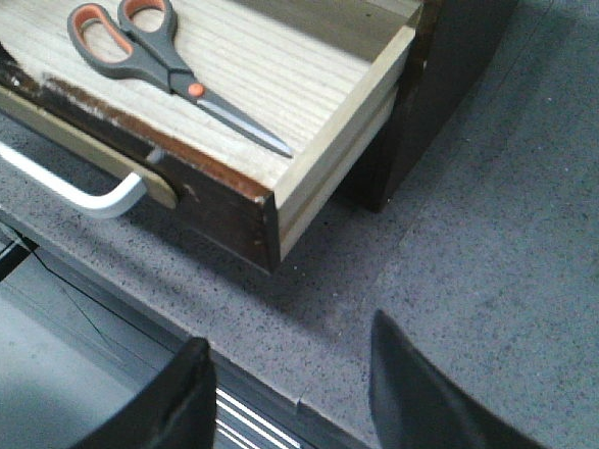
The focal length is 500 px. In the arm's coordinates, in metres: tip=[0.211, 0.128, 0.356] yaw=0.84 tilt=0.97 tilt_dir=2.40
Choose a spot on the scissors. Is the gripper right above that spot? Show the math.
Scissors: pixel (153, 61)
Going straight down, the gripper lands: below the image
Offset right in the image ≈ -0.091 m
Offset up in the image ≈ 0.251 m
Image right, in the arm's axes = (cos(yaw), sin(yaw)) = (cos(0.84), sin(0.84)) = (0.667, 0.745)
Image up, in the arm's axes = (-sin(yaw), cos(yaw)) = (-0.745, 0.667)
Move = offset right × image right + offset up × image up = -0.091 × (0.667, 0.745) + 0.251 × (-0.745, 0.667) = (-0.248, 0.100) m
New position = tip + move = (0.211, 0.128) + (-0.248, 0.100) = (-0.037, 0.228) m
Distance to move = √((-0.248)² + 0.100²) = 0.267 m
Lined up (within 0.02 m)? 0.267 ≥ 0.02, so no
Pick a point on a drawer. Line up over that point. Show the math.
Drawer: pixel (312, 68)
Going straight down, the gripper lands: below the image
Offset right in the image ≈ 0.018 m
Offset up in the image ≈ 0.254 m
Image right, in the arm's axes = (cos(yaw), sin(yaw)) = (cos(0.84), sin(0.84)) = (0.667, 0.745)
Image up, in the arm's axes = (-sin(yaw), cos(yaw)) = (-0.745, 0.667)
Move = offset right × image right + offset up × image up = 0.018 × (0.667, 0.745) + 0.254 × (-0.745, 0.667) = (-0.177, 0.183) m
New position = tip + move = (0.211, 0.128) + (-0.177, 0.183) = (0.034, 0.311) m
Distance to move = √((-0.177)² + 0.183²) = 0.255 m
Lined up before the move (within 0.02 m)? 0.255 ≥ 0.02, so no
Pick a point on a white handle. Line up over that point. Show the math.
White handle: pixel (106, 206)
Going straight down, the gripper lands: below the image
Offset right in the image ≈ -0.094 m
Offset up in the image ≈ 0.118 m
Image right, in the arm's axes = (cos(yaw), sin(yaw)) = (cos(0.84), sin(0.84)) = (0.667, 0.745)
Image up, in the arm's axes = (-sin(yaw), cos(yaw)) = (-0.745, 0.667)
Move = offset right × image right + offset up × image up = -0.094 × (0.667, 0.745) + 0.118 × (-0.745, 0.667) = (-0.151, 0.009) m
New position = tip + move = (0.211, 0.128) + (-0.151, 0.009) = (0.060, 0.137) m
Distance to move = √((-0.151)² + 0.009²) = 0.151 m
Lined up before the move (within 0.02 m)? 0.151 ≥ 0.02, so no
